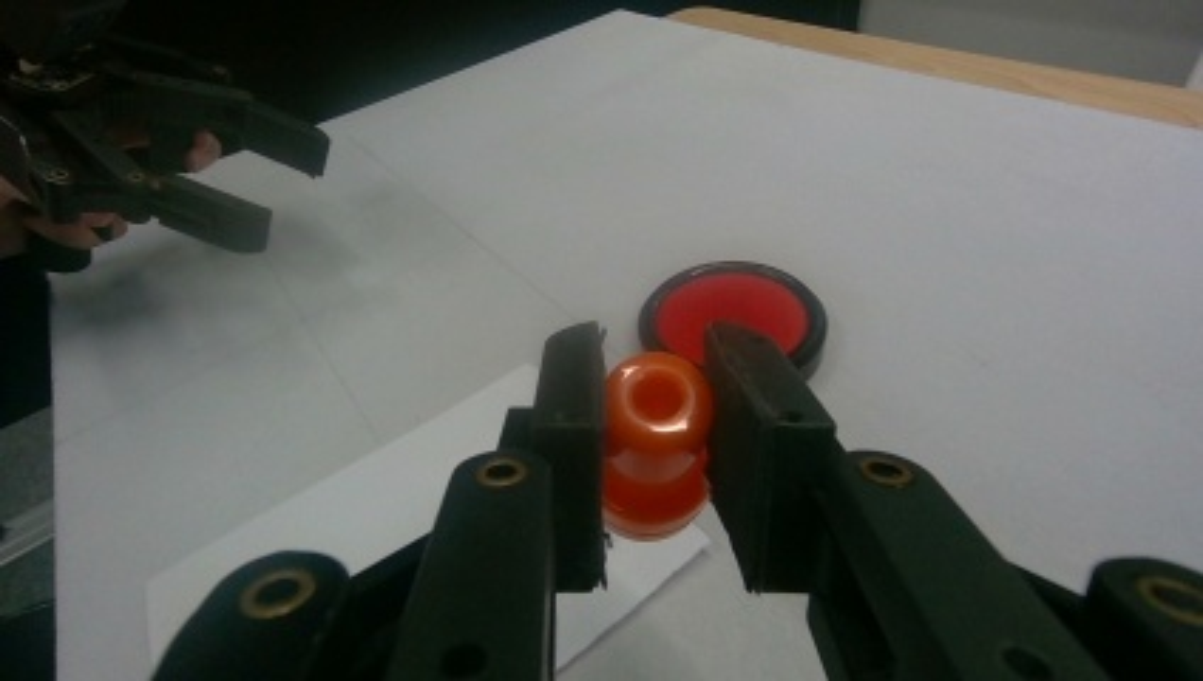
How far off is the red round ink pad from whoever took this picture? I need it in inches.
9.1
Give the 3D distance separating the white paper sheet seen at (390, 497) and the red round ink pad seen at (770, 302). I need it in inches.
6.0
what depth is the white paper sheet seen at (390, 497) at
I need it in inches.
8.1
